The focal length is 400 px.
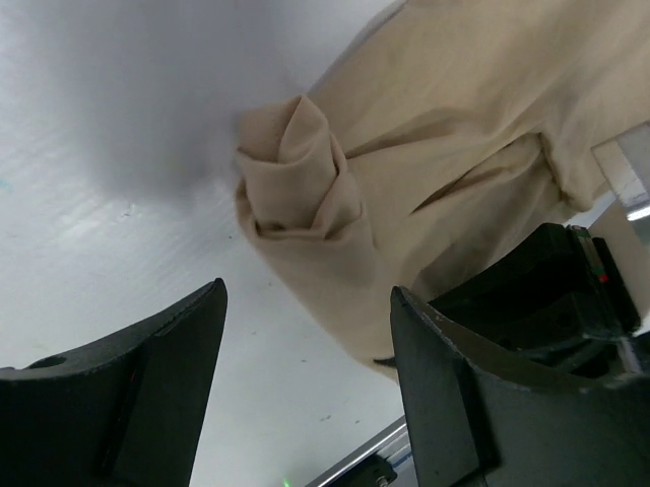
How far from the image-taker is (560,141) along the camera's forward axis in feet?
0.800

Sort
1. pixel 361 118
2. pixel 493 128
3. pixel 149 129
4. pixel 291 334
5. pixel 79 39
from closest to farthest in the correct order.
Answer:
pixel 79 39
pixel 149 129
pixel 361 118
pixel 493 128
pixel 291 334

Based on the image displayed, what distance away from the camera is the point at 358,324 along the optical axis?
9.06 inches

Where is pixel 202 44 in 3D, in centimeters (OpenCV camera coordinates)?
(-4.4, -7.3, 14.3)

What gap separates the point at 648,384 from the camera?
0.036 meters

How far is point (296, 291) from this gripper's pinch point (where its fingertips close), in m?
0.062

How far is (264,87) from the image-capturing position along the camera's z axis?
0.527 feet

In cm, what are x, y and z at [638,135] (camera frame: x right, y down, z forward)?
(12.8, -4.5, 16.0)

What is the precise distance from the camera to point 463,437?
7.3 centimetres

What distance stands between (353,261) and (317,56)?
9.7cm

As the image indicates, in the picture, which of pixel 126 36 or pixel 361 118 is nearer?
pixel 126 36

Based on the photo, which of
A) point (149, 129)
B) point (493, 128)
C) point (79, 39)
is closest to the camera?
point (79, 39)

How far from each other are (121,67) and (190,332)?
9.6cm

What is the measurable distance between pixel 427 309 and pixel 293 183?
85 mm

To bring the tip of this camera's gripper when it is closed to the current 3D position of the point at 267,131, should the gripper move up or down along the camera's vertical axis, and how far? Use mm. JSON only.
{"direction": "up", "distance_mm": 67}

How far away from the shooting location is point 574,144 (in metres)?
0.253

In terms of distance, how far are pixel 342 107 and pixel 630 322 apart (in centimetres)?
15.7

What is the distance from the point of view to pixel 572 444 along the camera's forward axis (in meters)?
0.047

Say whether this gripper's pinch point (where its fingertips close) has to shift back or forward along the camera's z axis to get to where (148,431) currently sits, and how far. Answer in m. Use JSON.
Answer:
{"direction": "back", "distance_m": 0.064}

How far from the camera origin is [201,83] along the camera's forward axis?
0.493 feet

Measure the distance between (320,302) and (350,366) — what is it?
107 mm

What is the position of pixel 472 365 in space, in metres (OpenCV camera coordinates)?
(0.029, 0.023, 0.076)

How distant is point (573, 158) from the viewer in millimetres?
258

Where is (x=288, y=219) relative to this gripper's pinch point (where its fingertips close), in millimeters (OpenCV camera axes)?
(-10, -30, 35)

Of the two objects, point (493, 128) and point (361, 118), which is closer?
point (361, 118)

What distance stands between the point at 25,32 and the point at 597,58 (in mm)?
267

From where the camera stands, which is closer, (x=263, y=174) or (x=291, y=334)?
(x=263, y=174)
